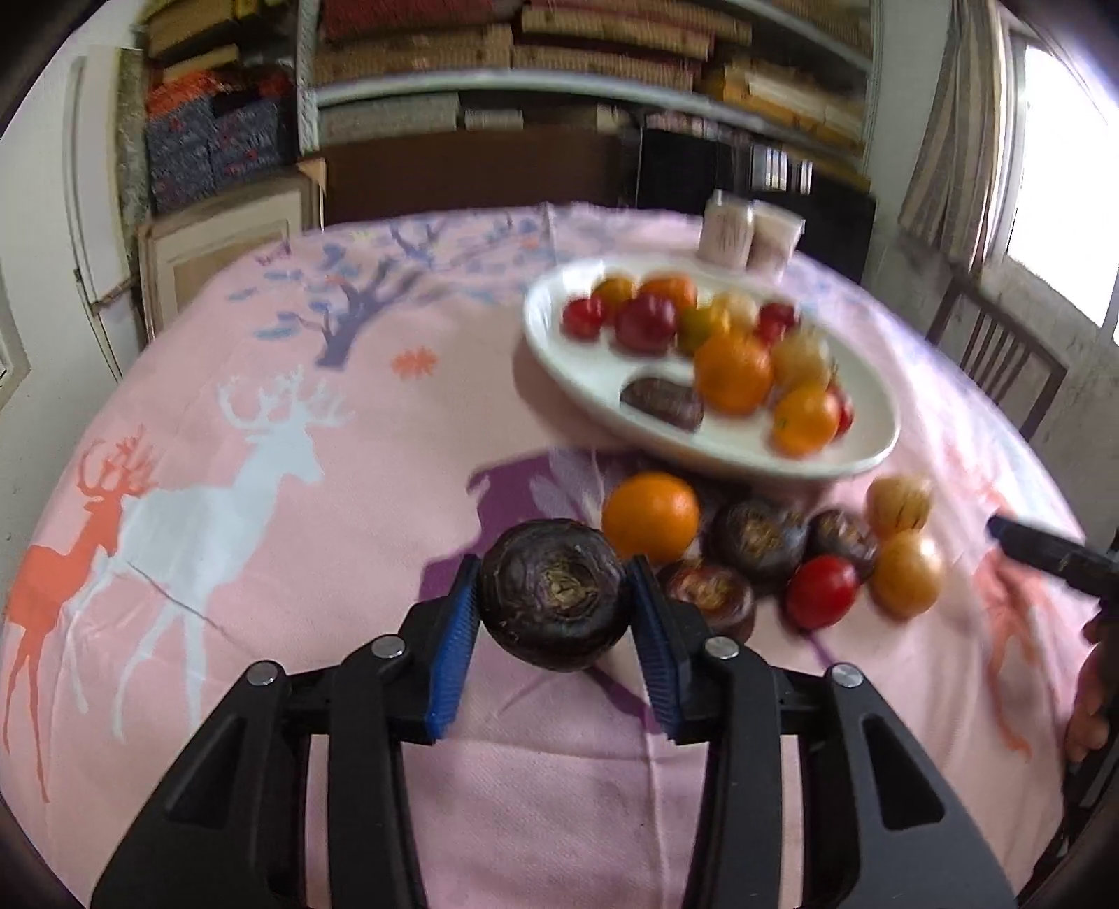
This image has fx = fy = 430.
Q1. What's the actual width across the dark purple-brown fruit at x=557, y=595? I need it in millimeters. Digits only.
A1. 39

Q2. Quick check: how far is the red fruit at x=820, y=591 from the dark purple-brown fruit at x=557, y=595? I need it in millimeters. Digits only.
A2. 104

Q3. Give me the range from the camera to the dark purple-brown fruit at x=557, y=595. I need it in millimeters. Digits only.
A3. 103

